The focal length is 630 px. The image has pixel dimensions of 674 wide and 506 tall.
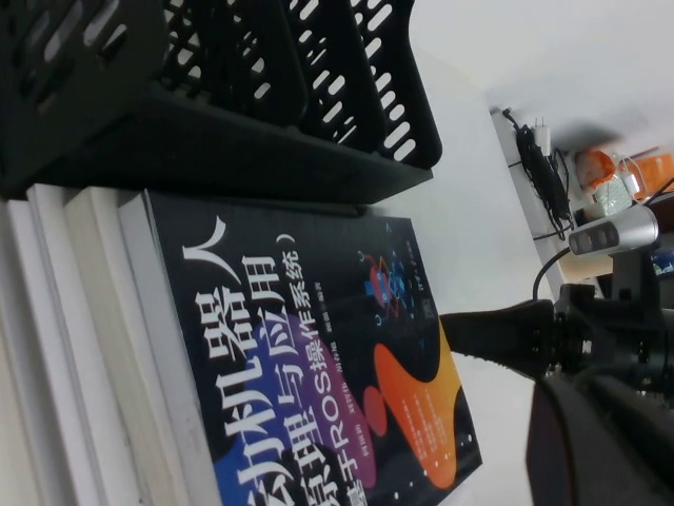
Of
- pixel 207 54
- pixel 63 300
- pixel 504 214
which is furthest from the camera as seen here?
pixel 504 214

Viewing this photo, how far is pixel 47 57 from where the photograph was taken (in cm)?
25.6

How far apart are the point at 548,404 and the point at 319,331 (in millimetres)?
220

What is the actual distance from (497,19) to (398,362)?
56.3 cm

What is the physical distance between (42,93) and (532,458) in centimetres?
22.7

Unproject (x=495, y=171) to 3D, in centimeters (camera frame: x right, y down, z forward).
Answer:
(24.8, -13.8, 97.5)

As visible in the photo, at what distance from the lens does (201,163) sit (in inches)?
11.03

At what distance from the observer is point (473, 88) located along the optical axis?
99.0 centimetres

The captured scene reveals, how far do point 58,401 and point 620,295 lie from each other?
341mm

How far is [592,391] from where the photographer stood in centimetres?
10.3

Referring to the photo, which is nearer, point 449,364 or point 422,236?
point 449,364

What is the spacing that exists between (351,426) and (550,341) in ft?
0.56

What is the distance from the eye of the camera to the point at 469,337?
1.446ft

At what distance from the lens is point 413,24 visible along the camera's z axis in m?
0.74

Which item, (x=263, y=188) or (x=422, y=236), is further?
(x=422, y=236)

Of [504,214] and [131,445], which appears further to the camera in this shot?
[504,214]

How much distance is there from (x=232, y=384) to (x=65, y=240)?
8.9 centimetres

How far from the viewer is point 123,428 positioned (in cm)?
25.0

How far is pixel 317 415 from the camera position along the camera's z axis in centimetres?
29.3

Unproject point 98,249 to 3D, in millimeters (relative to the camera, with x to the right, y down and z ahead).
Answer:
(-92, -5, 252)

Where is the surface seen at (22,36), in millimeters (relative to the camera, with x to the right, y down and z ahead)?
(-127, -92, 262)

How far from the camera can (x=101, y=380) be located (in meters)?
0.25

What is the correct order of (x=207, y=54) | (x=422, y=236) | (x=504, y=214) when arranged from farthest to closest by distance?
(x=504, y=214) > (x=422, y=236) > (x=207, y=54)
